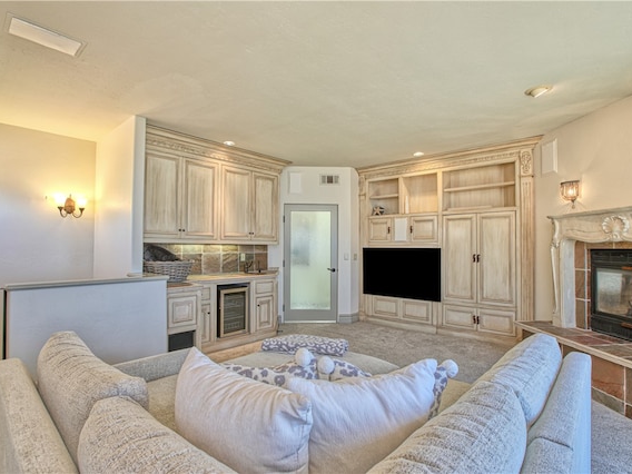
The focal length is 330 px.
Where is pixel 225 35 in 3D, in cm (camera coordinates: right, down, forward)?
(-56, -126, 208)

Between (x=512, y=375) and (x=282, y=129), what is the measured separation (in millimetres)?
3304

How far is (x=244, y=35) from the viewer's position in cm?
208

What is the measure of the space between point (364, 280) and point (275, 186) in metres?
2.11

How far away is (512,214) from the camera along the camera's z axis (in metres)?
4.24

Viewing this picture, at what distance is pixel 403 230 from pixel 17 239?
4839 mm

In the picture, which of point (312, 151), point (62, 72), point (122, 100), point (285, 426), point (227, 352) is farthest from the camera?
point (312, 151)

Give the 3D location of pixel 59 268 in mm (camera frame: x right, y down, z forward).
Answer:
(-2981, 368, 3892)

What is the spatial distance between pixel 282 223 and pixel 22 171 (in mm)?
3218

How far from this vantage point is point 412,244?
5077 mm

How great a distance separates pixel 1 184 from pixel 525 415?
15.8 ft

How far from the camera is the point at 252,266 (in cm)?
511

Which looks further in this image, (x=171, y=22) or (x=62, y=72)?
(x=62, y=72)

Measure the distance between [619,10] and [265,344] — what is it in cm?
287

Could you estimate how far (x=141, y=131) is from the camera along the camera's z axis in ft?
11.3

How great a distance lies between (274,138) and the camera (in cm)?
408

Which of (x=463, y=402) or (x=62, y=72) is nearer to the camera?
(x=463, y=402)

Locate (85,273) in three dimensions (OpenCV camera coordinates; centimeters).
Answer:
(-280, 44, 405)

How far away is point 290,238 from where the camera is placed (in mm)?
5466

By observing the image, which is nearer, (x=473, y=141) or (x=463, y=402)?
(x=463, y=402)

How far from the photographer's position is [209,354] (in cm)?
378

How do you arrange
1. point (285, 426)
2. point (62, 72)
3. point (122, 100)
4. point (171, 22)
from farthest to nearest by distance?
point (122, 100), point (62, 72), point (171, 22), point (285, 426)

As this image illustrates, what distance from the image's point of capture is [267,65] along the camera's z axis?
242 centimetres
